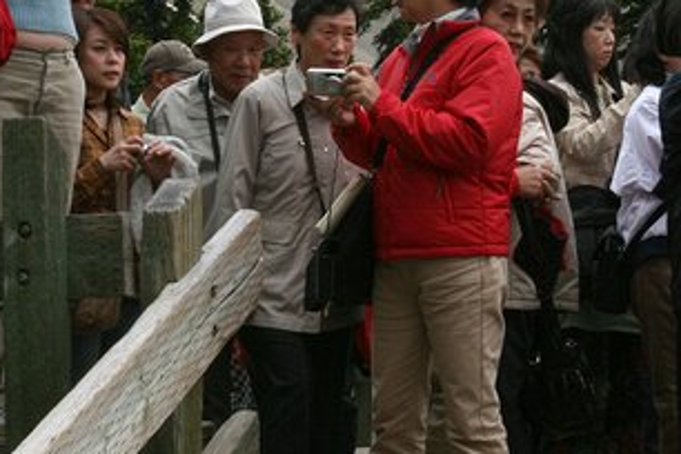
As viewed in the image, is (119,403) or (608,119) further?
(608,119)

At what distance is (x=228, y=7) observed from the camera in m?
7.39

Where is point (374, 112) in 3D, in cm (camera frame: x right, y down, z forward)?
(10, -34, 570)

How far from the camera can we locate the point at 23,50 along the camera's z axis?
5769 mm

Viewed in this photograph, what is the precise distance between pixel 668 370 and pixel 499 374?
603 millimetres

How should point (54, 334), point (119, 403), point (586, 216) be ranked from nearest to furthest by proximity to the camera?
1. point (119, 403)
2. point (54, 334)
3. point (586, 216)

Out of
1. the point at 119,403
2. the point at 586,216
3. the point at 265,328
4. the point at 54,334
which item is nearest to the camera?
the point at 119,403

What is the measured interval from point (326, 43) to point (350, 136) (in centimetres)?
82

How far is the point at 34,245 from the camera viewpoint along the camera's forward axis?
16.9 ft

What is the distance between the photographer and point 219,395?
23.9 ft

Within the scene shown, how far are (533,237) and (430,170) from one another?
106cm

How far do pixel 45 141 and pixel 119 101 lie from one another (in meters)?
2.38

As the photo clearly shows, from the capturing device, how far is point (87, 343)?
6.87 m

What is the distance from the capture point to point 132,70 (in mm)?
31096

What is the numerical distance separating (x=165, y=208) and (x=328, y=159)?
1616 millimetres

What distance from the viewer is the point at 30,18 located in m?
5.79

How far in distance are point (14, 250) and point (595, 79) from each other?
3290 mm

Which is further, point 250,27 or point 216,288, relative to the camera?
point 250,27

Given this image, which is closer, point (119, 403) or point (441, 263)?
point (119, 403)

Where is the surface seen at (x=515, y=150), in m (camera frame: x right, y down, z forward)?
(0.55, -0.24, 5.96)

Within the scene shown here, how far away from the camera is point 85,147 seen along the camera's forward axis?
23.4 ft

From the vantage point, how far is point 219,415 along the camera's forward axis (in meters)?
7.32

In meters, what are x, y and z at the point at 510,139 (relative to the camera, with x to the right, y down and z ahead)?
(0.53, -0.27, 5.90)
